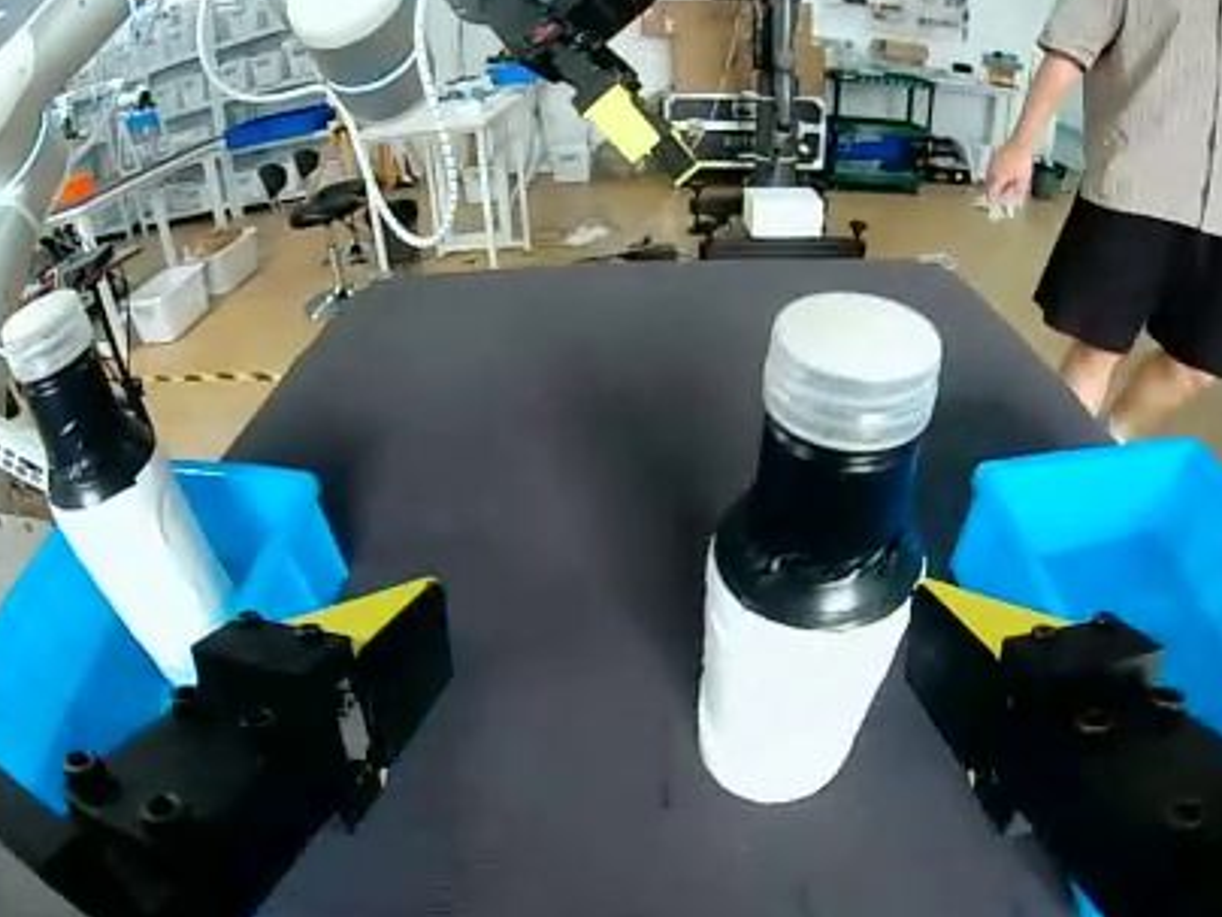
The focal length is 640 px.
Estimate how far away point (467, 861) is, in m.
0.181
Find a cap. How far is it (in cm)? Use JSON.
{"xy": [851, 370], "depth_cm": 12.8}
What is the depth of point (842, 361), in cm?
13.0
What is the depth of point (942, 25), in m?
3.934
